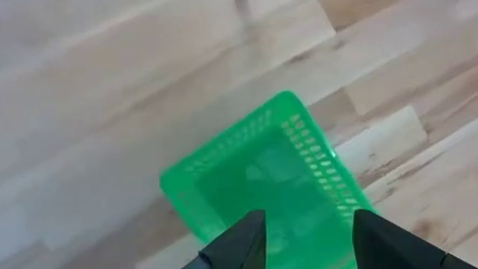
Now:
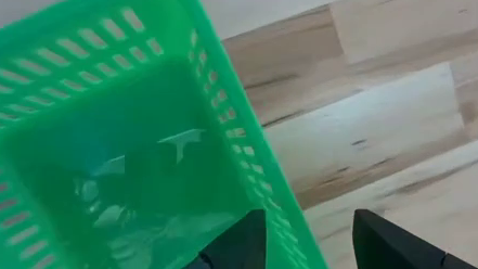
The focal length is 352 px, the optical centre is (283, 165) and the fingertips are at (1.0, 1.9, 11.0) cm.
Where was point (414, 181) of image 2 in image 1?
[407, 171]
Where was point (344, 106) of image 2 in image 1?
[361, 137]
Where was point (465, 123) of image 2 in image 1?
[428, 135]
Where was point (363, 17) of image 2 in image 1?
[362, 90]
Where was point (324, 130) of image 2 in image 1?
[353, 151]
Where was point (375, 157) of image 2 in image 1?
[383, 161]
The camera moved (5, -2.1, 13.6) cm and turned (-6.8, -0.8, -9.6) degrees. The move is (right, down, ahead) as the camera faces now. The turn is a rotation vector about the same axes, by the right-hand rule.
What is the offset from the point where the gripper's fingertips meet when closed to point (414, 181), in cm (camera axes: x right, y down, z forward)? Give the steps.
In image 1: (407, 171)
Lens distortion: small
Without the rotation = (407, 171) rotated by (6.8, 0.8, 9.6) degrees = (413, 150)
Parallax in y = 150 − 181 = -31 px
Pixels from centre = 150 − 165 = -15 px
Depth = (focal length × move down − pixels from centre × move ahead) / parallax = (352 × (-2.1) − (-15) × 13.6) / (-31) = (-739.2 − (-204)) / (-31) = -535.2 / (-31) = 17.3 cm
Right of the camera = (x − centre x) × depth / focal length = (414 − 283) × 17.3 / 352 = 6.4 cm
Down from the camera = (y − centre y) × depth / focal length = (181 − 165) × 17.3 / 352 = 0.8 cm
Offset = (right, down, depth) − fingertips = (6.4, 0.8, 17.3) − (1.0, 1.9, 11.0) = (5.4, -1.1, 6.3) cm
Would the fingertips close on that exact spot? no
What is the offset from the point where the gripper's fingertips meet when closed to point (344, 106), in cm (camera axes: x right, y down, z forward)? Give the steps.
In image 1: (361, 137)
Lens distortion: small
Without the rotation = (361, 137) rotated by (6.8, 0.8, 9.6) degrees = (375, 109)
Parallax in x = 375 − 344 = 31 px
Pixels from centre = 375 − 283 = 92 px
Depth = (focal length × move right − pixels from centre × move ahead) / parallax = (352 × 5 − 92 × 13.6) / 31 = (1760 − 1251.2) / 31 = 508.8 / 31 = 16.4 cm
Right of the camera = (x − centre x) × depth / focal length = (344 − 283) × 16.4 / 352 = 2.8 cm
Down from the camera = (y − centre y) × depth / focal length = (106 − 165) × 16.4 / 352 = -2.7 cm
Offset = (right, down, depth) − fingertips = (2.8, -2.7, 16.4) − (1.0, 1.9, 11.0) = (1.8, -4.6, 5.4) cm
Would the fingertips close on that exact spot? no
